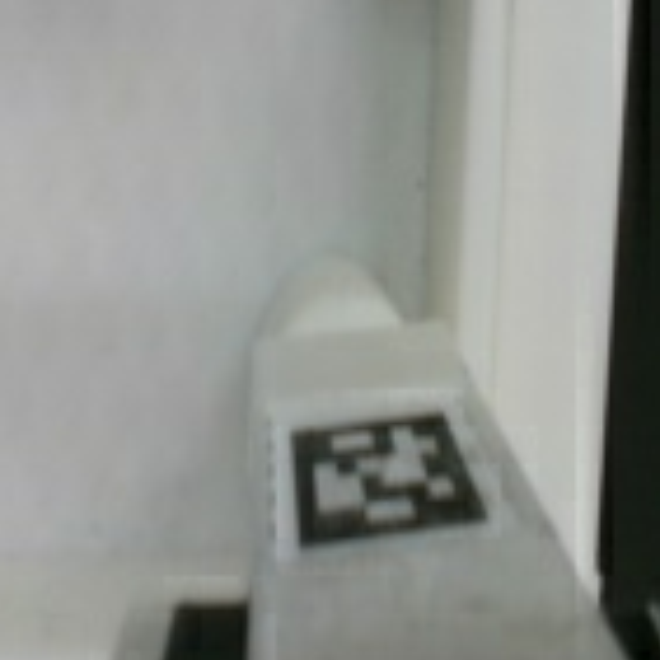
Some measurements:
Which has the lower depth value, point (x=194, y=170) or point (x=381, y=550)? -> point (x=381, y=550)
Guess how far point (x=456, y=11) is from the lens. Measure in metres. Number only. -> 0.131
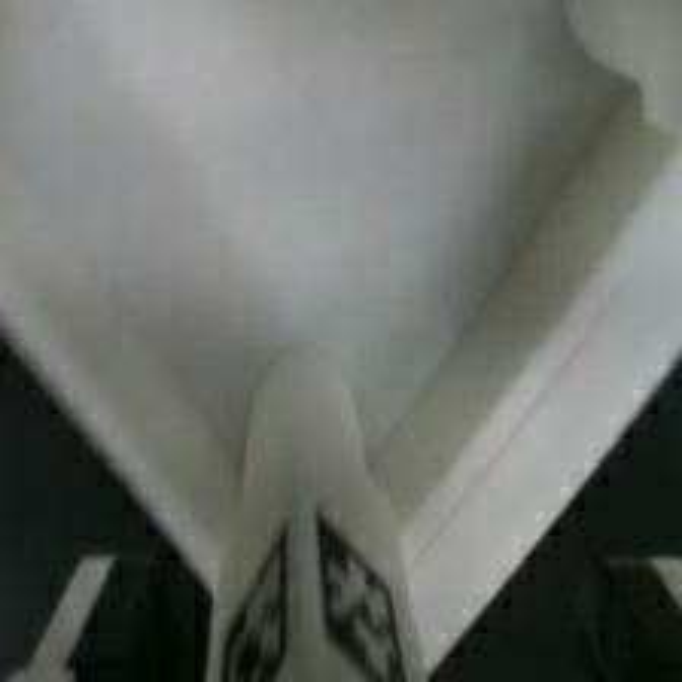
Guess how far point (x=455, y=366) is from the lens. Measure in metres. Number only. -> 0.140
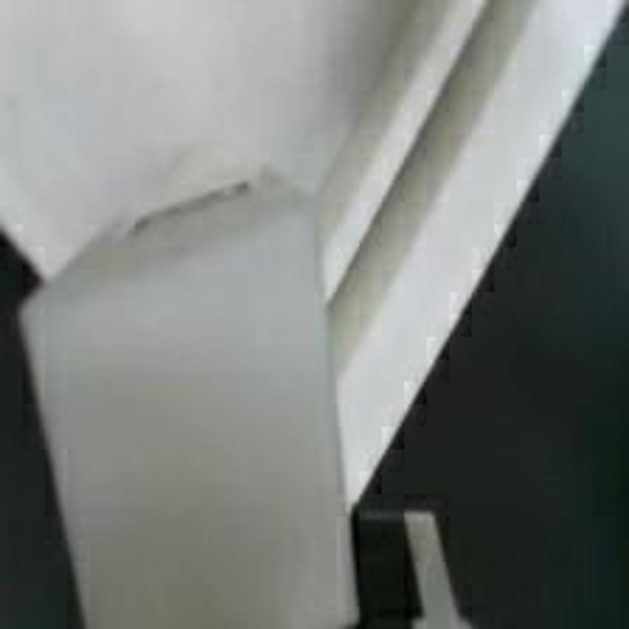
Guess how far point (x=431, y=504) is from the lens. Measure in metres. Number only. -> 0.176
